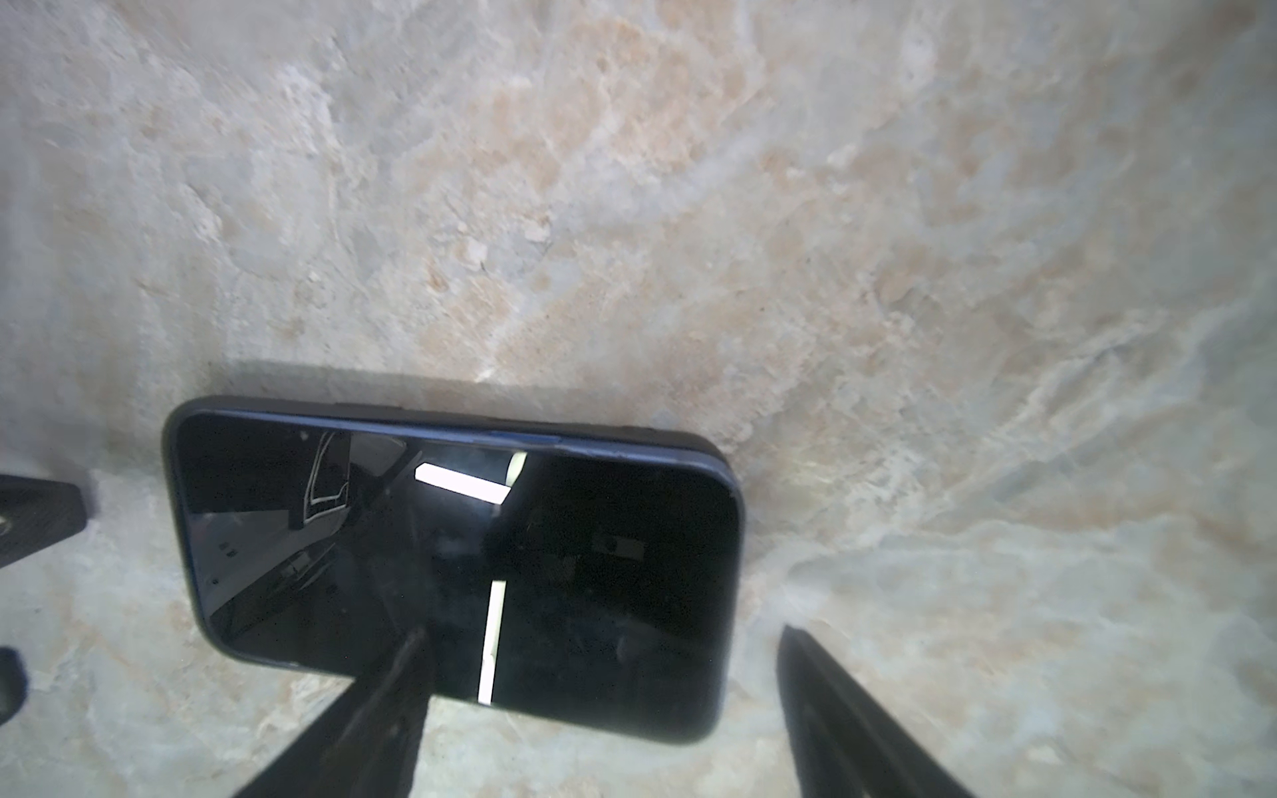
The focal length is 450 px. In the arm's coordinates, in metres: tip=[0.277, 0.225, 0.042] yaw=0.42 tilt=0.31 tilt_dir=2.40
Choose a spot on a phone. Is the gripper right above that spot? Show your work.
Phone: at (547, 541)
Spot straight below the gripper: (609, 599)
Gap right in the picture ≈ -0.015 m
Gap up in the picture ≈ 0.015 m
Picture right, in the arm's axes = (cos(yaw), sin(yaw)) = (cos(0.42), sin(0.42)) = (0.913, 0.408)
Picture up, in the arm's axes = (-sin(yaw), cos(yaw)) = (-0.408, 0.913)
Move = gap right × picture right + gap up × picture up = -0.015 × (0.913, 0.408) + 0.015 × (-0.408, 0.913) = (-0.020, 0.008) m
New position = tip + move = (0.277, 0.225) + (-0.020, 0.008) = (0.257, 0.233) m
Length of the move = √((-0.020)² + 0.008²) = 0.022 m
Lined up (within 0.02 m)? 0.022 ≥ 0.02, so no
